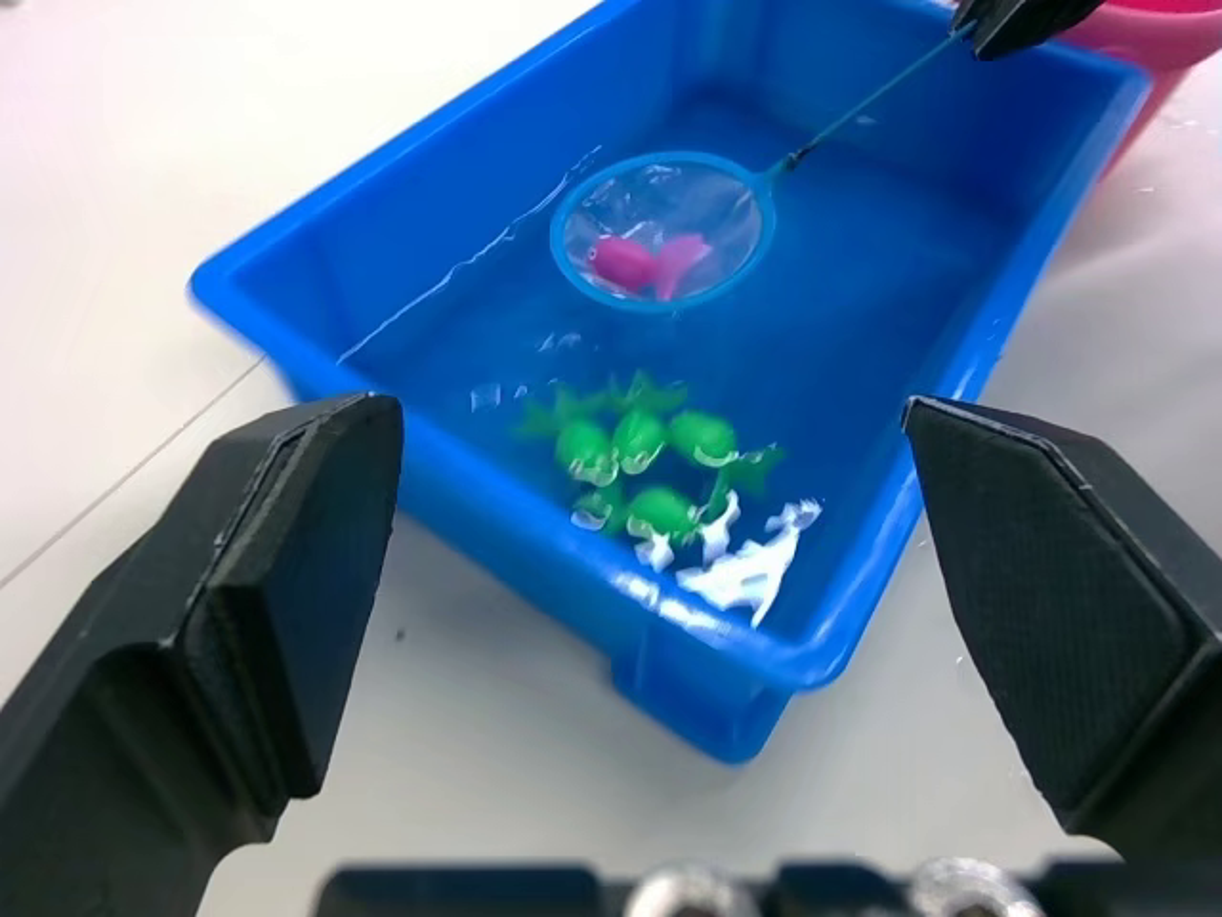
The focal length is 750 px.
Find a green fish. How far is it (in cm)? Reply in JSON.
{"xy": [638, 440], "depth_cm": 23.9}
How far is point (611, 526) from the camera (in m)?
0.231
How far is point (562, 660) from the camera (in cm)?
23.0
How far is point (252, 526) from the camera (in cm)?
6.1
